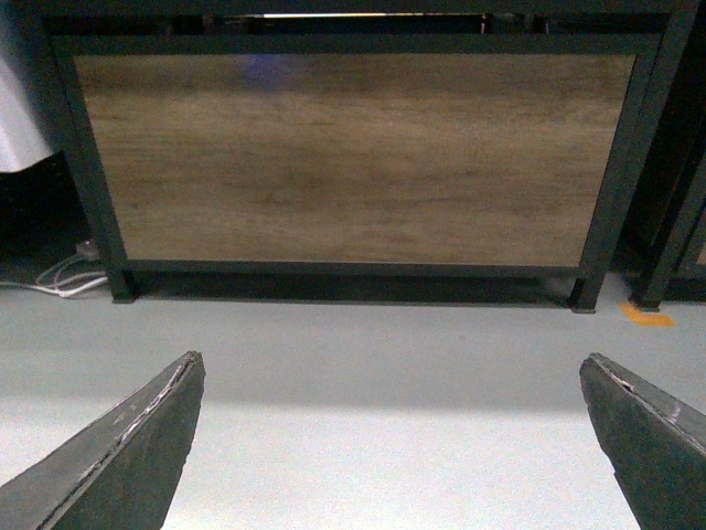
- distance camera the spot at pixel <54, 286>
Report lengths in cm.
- Around 112.2 centimetres.
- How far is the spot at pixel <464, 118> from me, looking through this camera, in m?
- Around 0.798 metres.
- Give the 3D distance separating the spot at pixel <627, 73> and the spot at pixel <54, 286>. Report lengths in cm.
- Around 135.2 centimetres.
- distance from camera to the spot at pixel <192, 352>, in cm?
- Around 9.9 centimetres.
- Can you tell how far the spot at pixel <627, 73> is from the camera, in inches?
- Around 29.6 inches.
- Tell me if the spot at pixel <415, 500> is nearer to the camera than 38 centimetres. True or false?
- False.
